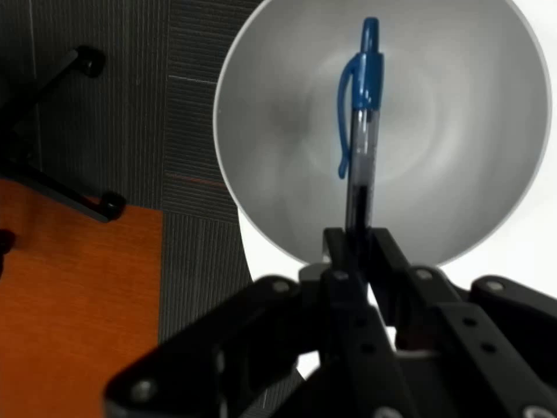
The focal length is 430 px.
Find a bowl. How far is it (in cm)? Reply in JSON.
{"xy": [460, 122], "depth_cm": 26.4}
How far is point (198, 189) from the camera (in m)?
1.094
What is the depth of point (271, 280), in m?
0.121
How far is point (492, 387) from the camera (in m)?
0.075
